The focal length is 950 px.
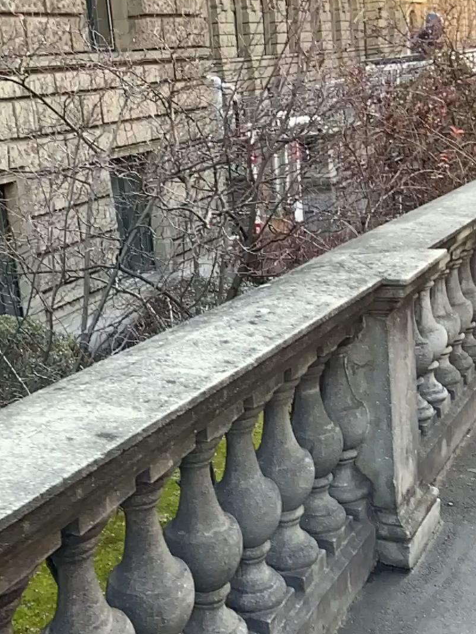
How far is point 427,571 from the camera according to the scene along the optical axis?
324 cm

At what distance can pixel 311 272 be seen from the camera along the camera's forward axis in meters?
2.99

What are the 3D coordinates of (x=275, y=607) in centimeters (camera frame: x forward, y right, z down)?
(259, 10, 80)

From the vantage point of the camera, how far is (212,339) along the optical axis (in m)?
2.25

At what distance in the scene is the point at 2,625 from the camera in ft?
5.28

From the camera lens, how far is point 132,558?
2.04 meters

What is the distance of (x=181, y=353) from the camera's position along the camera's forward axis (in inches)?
84.5

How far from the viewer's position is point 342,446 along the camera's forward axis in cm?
316

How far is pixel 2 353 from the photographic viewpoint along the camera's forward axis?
2.75 m

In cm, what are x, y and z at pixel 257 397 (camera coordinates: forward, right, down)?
(249, 5, 21)

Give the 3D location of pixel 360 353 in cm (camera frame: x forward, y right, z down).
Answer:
(324, 42, 12)

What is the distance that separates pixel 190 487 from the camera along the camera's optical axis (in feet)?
7.28
